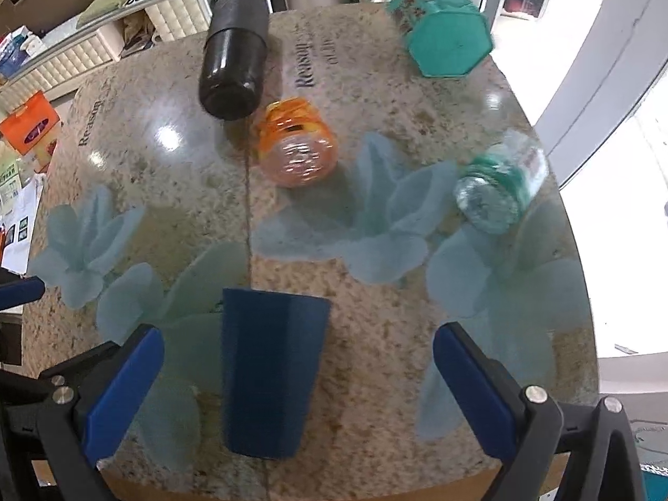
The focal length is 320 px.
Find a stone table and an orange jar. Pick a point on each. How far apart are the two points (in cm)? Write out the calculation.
Stone table: at (402, 347), depth ≈ 23.8 cm
Orange jar: at (297, 145), depth ≈ 24.6 cm
Offset across the image ≈ 18.1 cm
Depth offset = 24.6 − 23.8 = 0.8 cm
Total distance = √(offset across the image² + depth offset²) = √(18.1² + 0.8²) = 18.1 cm
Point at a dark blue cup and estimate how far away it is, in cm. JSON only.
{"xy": [268, 371], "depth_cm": 18.7}
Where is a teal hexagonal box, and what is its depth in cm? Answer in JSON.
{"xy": [444, 27], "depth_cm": 25.9}
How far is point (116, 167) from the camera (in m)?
0.343
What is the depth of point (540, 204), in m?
0.260
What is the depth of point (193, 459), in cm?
22.3
